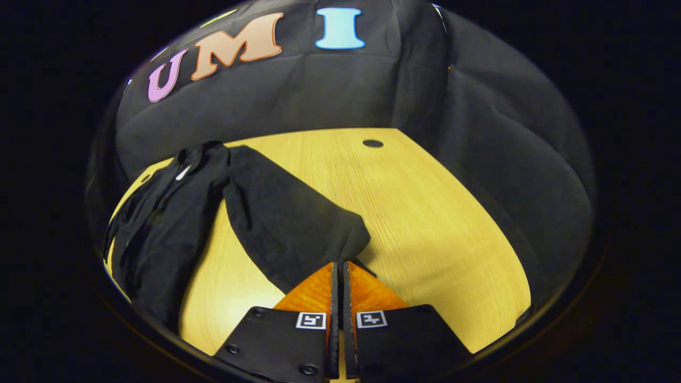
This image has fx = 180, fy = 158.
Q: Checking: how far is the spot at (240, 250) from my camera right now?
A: 18.9 cm
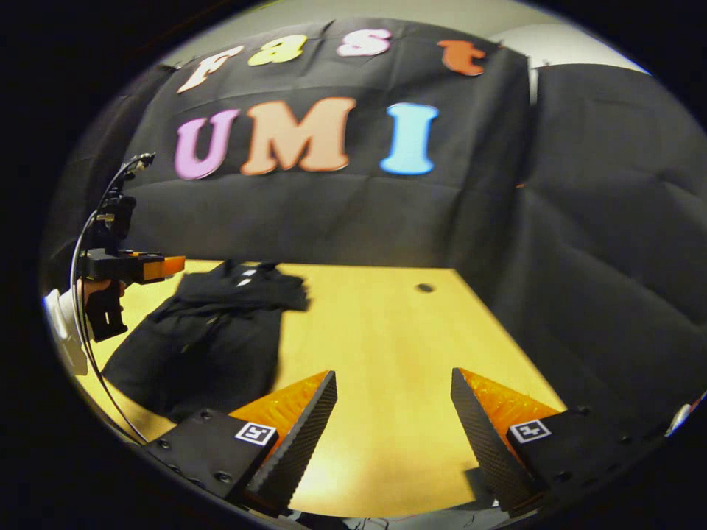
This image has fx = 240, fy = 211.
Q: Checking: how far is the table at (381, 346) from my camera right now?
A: 43.8 cm
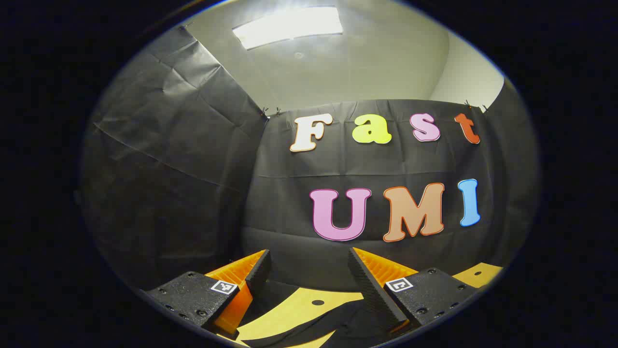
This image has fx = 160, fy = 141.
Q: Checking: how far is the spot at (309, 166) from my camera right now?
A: 85.7 cm
